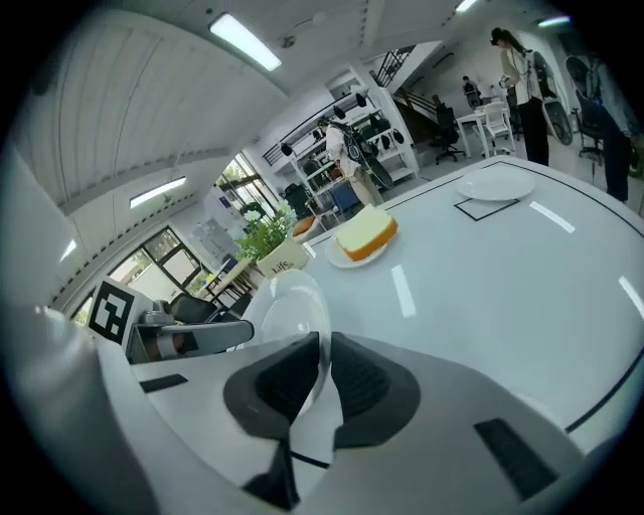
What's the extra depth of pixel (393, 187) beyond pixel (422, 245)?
Approximately 245.5cm.
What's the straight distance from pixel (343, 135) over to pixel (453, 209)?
Approximately 178.1cm.
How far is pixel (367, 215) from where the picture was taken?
Approximately 28.9cm.
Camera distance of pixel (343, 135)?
Approximately 141.5cm.
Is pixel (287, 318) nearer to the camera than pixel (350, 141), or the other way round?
Pixel (287, 318).
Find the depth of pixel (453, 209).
Approximately 21.0cm.
